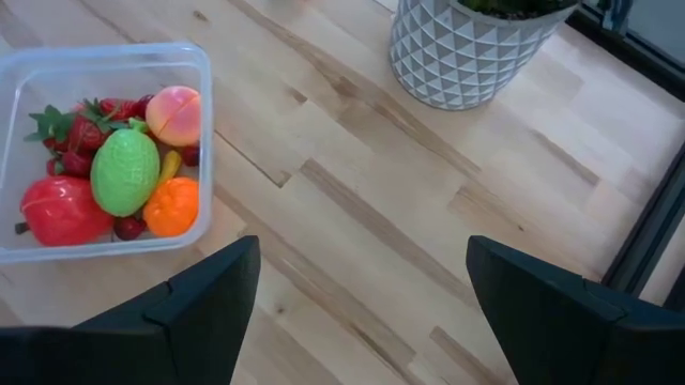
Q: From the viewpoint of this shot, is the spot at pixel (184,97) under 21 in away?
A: yes
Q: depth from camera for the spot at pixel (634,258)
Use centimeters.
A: 31.3 cm
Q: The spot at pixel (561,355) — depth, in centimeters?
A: 7.0 cm
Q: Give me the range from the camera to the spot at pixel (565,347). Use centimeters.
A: 6.9 cm
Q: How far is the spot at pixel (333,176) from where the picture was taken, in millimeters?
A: 333 mm
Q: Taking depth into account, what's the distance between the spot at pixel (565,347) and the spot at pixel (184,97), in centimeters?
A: 30.9 cm
